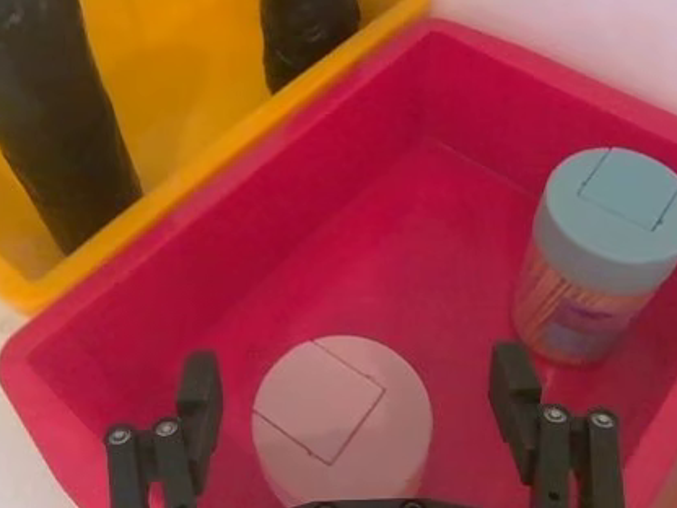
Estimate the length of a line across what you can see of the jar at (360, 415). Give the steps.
True size ≈ 4.9 cm
Edges: (253, 425), (432, 410)
Size in pixels = √((432 − 253)² + (425 − 410)²) = 180 px
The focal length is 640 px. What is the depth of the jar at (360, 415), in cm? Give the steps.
Distance = focal length × true size / size in pixels = 640 × 4.9 / 180 = 17.4 cm
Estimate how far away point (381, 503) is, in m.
0.116
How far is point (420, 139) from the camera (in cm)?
34.2
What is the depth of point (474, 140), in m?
0.322
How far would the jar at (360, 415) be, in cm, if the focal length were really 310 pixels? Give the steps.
Distance = focal length × true size / size in pixels = 310 × 4.9 / 180 = 8.4 cm
